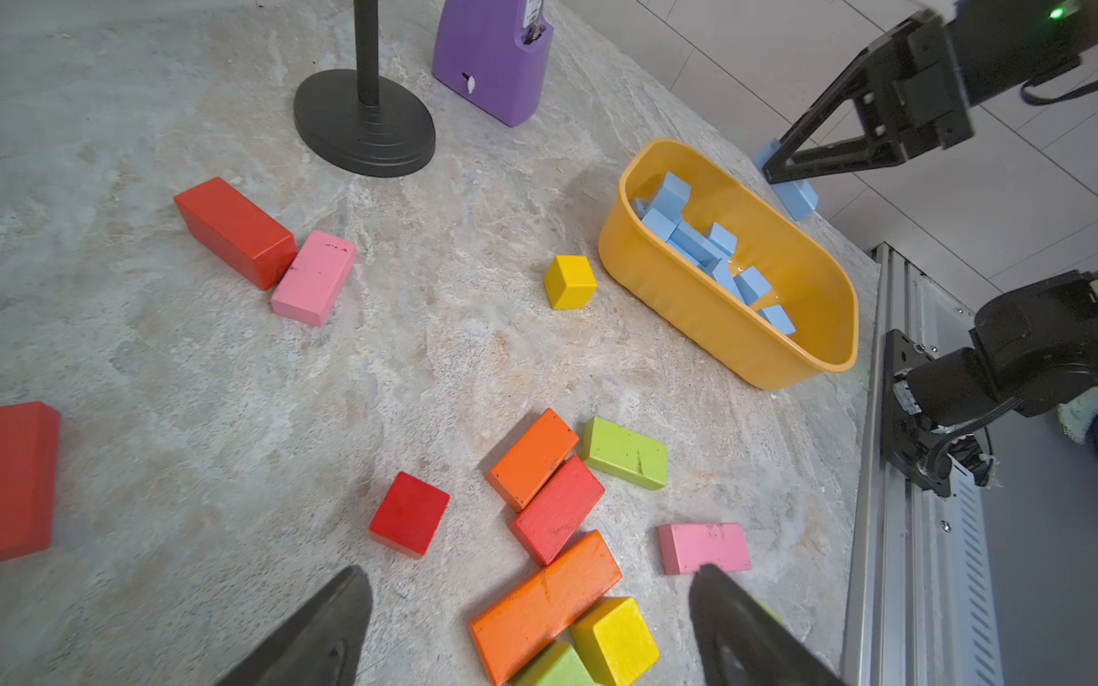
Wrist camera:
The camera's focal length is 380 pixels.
For the red cube at (413, 506), the width is 2.8 cm.
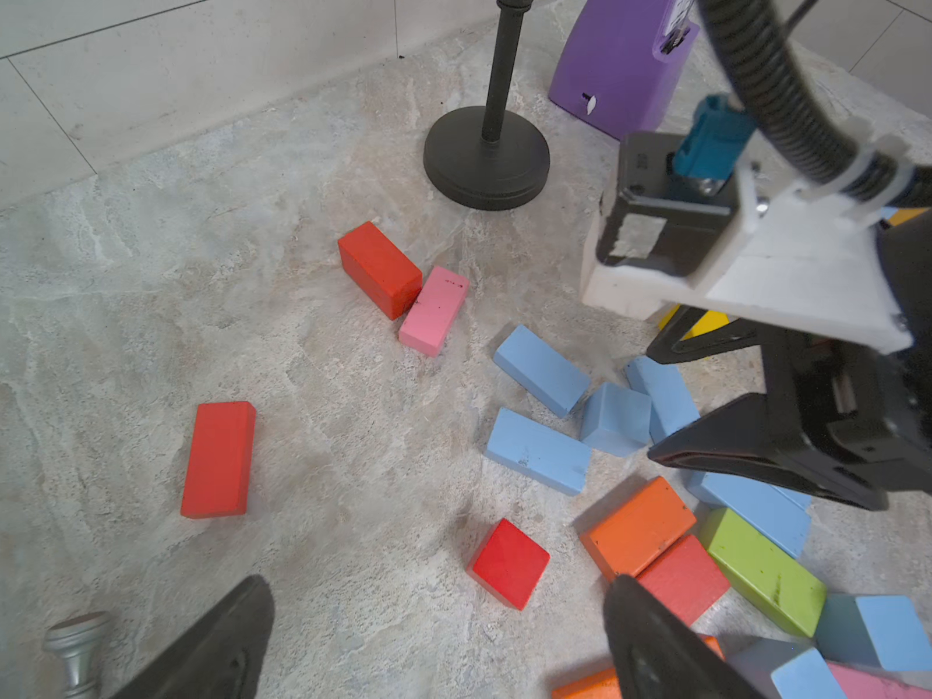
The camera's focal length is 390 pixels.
For the blue block at (544, 372), the width is 3.0 cm.
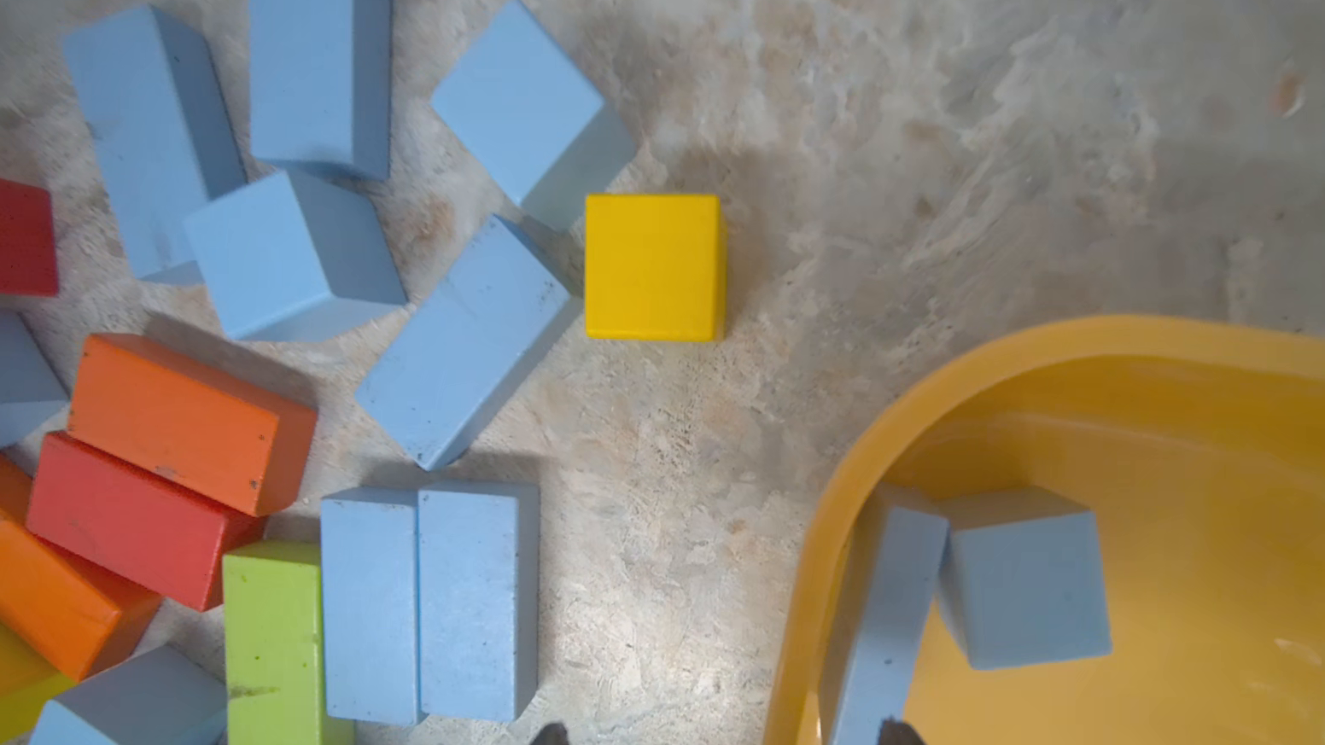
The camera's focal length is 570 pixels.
For the blue brick at (500, 310), the width is 3.2 cm.
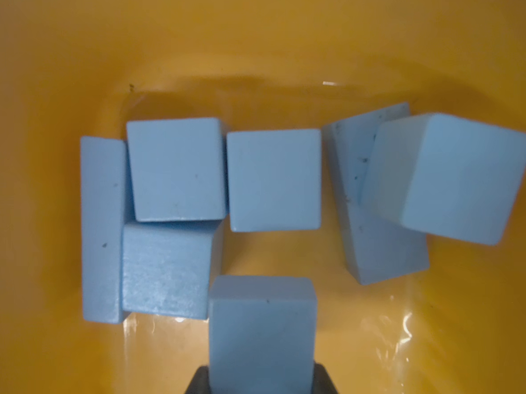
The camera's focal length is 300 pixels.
For the narrow blue brick at (272, 158), the width is 3.0 cm.
